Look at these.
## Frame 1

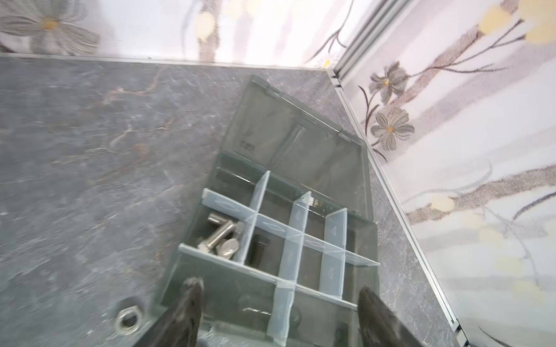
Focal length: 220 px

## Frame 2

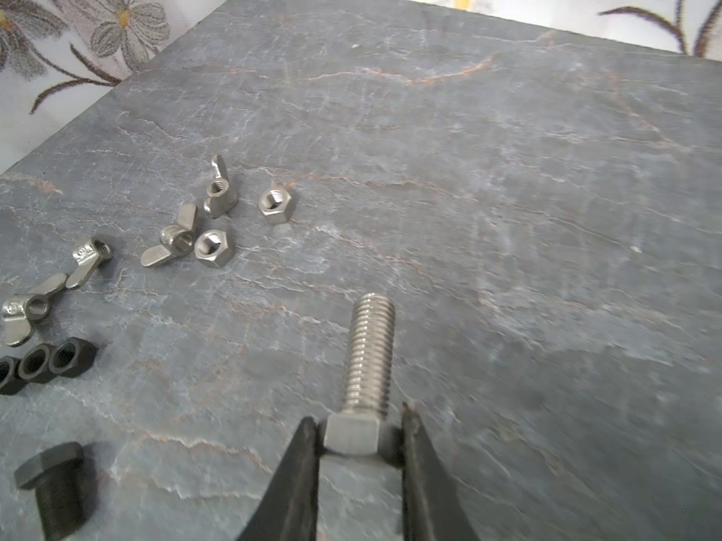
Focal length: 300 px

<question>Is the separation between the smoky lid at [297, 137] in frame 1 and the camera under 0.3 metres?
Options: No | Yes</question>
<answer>No</answer>
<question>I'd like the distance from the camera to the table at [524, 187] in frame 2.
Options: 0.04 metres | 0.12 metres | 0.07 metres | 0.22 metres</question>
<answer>0.22 metres</answer>
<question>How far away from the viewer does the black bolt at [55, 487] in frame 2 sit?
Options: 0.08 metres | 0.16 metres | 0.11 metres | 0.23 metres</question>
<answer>0.16 metres</answer>
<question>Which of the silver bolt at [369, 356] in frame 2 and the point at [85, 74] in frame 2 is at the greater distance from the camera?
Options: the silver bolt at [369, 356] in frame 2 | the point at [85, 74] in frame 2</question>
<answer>the point at [85, 74] in frame 2</answer>
